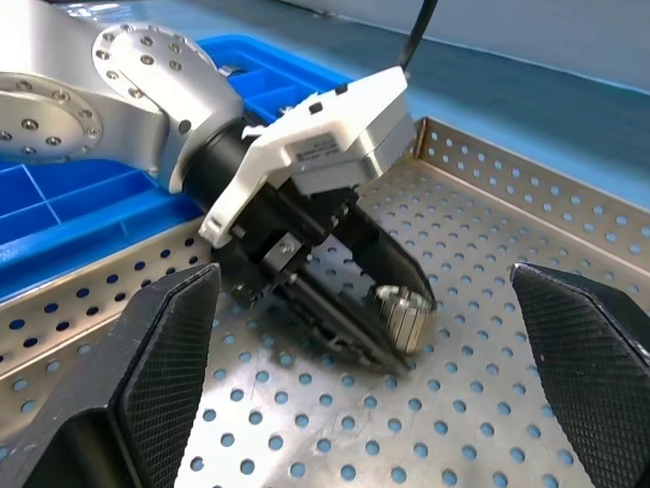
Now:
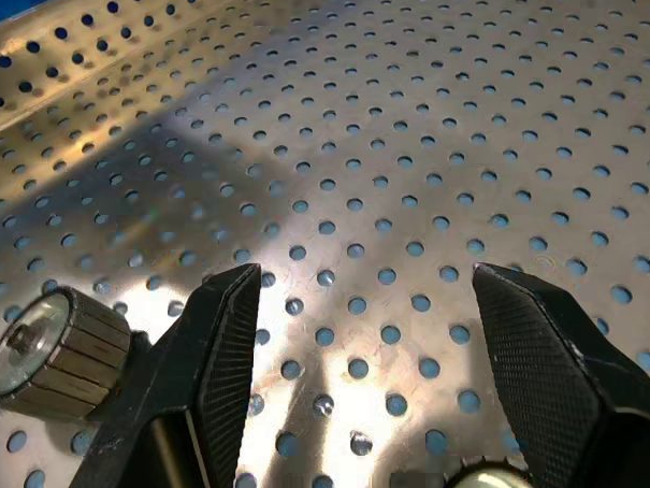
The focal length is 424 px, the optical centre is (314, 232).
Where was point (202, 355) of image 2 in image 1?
on the gripper
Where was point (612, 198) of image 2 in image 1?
out of view
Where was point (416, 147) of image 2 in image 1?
[459, 461]
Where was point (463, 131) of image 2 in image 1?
[503, 444]
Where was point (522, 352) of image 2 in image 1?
on the gripper
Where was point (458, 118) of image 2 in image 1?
[496, 426]
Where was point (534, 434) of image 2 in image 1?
on the gripper
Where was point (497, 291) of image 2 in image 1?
on the gripper
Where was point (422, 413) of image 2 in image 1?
out of view
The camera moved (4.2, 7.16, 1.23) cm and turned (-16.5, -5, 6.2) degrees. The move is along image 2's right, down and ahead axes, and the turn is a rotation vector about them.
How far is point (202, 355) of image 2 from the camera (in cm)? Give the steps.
Match in image 1: it moves with the camera, so can't triangulate
Depth by eye ~ 6.6 cm
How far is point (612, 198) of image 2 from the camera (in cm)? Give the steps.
Match in image 1: out of view, so can't triangulate
Depth by eye ~ 15.3 cm
